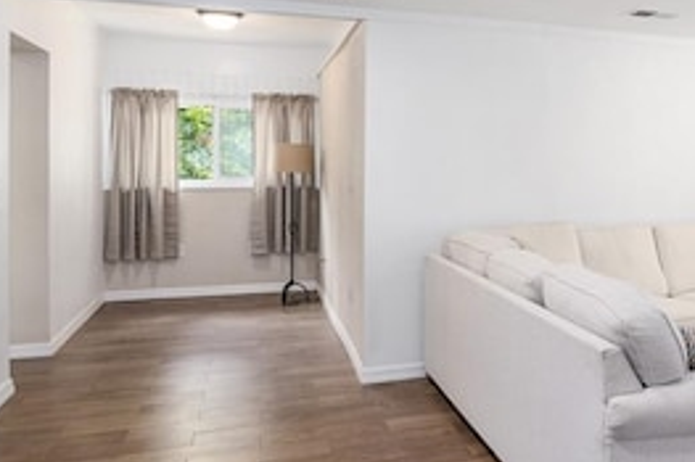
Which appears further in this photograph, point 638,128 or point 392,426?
point 638,128

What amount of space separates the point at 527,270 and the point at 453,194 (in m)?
1.53

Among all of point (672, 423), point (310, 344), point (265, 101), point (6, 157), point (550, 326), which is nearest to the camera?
point (672, 423)

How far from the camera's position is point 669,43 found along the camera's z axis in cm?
454

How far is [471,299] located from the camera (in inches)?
130

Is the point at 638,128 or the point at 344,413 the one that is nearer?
the point at 344,413

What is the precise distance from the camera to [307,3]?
13.6 feet

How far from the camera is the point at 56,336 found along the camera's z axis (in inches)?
219

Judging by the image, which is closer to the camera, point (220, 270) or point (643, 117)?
point (643, 117)

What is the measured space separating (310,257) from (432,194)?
10.8ft

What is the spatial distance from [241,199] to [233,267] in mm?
704

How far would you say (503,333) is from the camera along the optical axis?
2.85 m

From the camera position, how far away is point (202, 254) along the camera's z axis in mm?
7320

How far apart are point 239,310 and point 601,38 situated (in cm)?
400

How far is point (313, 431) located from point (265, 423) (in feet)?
0.94

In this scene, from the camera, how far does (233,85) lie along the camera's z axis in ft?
23.5

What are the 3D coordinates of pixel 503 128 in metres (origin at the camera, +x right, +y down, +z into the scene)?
(1.07, -0.70, 4.39)

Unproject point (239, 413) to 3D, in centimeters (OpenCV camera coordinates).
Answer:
(-51, 95, 396)

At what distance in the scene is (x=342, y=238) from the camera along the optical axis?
211 inches

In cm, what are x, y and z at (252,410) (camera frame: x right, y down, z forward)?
(-45, 95, 398)

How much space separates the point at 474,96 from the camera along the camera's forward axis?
434 centimetres

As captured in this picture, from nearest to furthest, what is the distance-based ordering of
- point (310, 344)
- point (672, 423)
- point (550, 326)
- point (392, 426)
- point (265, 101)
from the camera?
1. point (672, 423)
2. point (550, 326)
3. point (392, 426)
4. point (310, 344)
5. point (265, 101)

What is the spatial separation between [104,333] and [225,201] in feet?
6.14
